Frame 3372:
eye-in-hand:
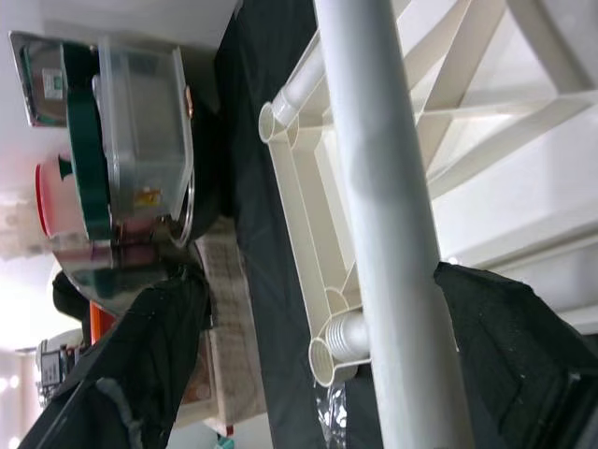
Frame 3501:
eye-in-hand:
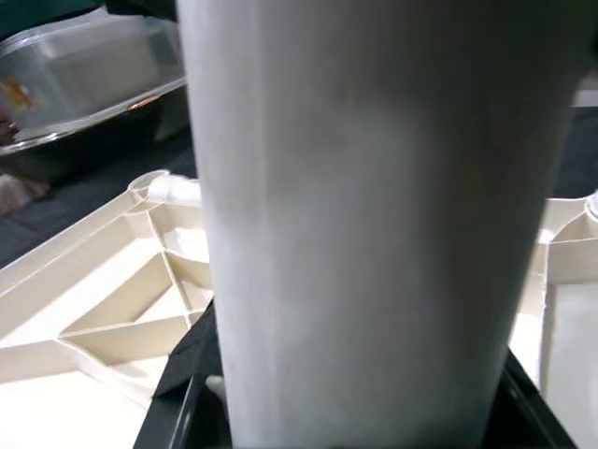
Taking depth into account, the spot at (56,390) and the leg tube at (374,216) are 287 millimeters apart.
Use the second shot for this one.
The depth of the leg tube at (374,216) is 48 millimeters.
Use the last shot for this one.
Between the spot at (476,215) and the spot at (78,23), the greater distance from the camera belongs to the spot at (78,23).
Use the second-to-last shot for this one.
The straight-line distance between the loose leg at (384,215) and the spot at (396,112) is 30 millimeters.
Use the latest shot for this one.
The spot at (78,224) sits 400 millimeters from the camera.
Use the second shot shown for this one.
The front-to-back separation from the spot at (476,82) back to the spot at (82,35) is 543 millimeters.
